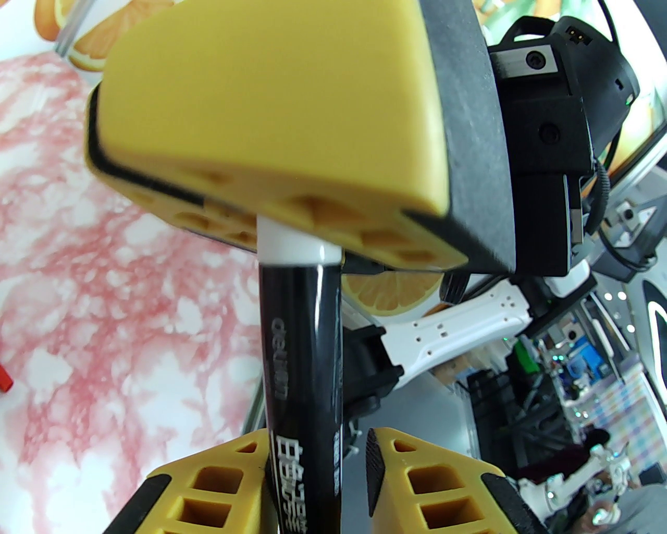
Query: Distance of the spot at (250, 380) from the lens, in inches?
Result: 15.7 in
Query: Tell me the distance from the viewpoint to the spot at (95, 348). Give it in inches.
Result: 10.7 in
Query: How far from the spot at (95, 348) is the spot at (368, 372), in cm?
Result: 26.5 cm
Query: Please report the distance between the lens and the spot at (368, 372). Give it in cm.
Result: 32.6 cm
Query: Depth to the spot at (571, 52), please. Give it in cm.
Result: 9.7 cm
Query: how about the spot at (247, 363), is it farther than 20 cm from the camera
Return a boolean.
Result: true
